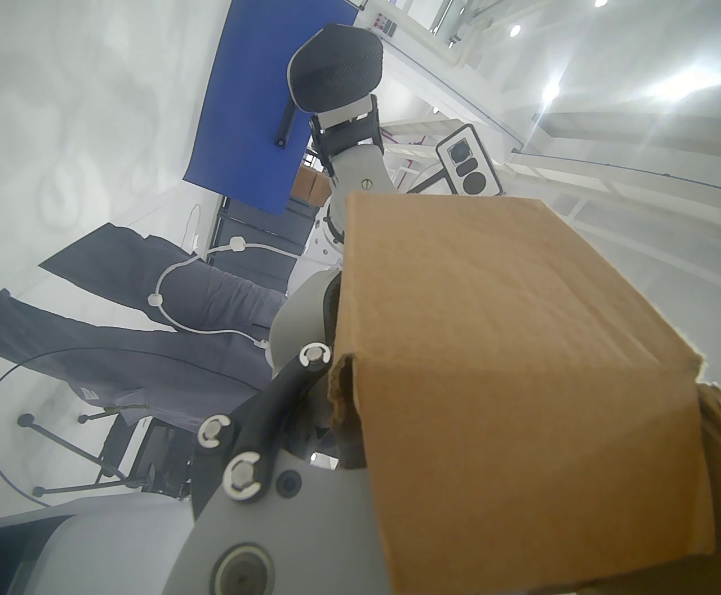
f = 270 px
* **the point at [421, 42] depth estimate:** 450cm.
* **the point at [529, 163] z distance from camera:** 499cm.
* **depth at the point at [511, 68]:** 469cm.
* **estimated depth of the point at [162, 61]:** 25cm.
* **depth at the point at [299, 90]:** 16cm.
* **farther from lens, the point at [519, 26] or the point at [353, 152]:** The point at [519, 26].
* **the point at [421, 42] ↔ the point at [511, 68] distance:** 176cm.
